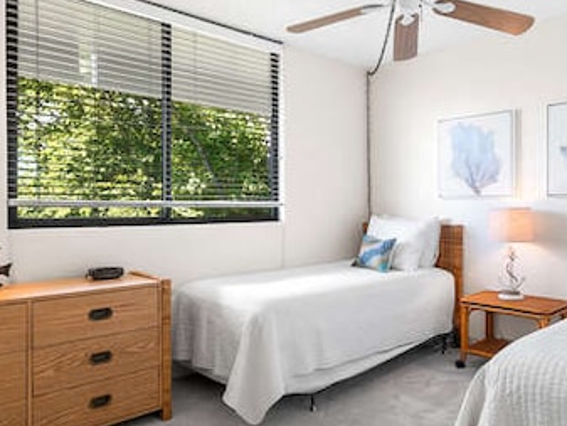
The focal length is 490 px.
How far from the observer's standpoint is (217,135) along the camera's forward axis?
11.8 feet

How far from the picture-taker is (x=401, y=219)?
13.1ft

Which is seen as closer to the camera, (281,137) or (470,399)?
(470,399)

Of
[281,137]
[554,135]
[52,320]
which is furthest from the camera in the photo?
[281,137]

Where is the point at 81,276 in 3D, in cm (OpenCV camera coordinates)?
(-113, 37, 293)

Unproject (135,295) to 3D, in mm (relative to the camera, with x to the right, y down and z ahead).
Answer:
(-748, 427, 2627)

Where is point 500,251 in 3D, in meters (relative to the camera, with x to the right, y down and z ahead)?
(1.66, 0.30, 3.58)

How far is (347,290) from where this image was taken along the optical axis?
298 cm

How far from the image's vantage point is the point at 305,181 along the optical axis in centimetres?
404

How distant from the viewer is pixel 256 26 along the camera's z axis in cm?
356

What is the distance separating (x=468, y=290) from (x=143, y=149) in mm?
2623

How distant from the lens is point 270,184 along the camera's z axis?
3.89 meters

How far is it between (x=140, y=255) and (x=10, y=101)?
1082mm

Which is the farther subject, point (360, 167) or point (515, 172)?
point (360, 167)

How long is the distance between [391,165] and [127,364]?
2.78 meters

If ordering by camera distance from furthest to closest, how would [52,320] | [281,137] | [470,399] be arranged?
[281,137], [52,320], [470,399]

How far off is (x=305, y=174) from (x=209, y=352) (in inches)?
67.8

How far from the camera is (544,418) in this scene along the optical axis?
1.38 m

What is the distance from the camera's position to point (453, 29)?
3.51 meters

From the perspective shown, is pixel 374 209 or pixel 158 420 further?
pixel 374 209

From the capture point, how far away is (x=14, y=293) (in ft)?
7.82

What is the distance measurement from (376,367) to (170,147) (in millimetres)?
2043

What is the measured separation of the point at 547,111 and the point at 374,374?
2181 mm
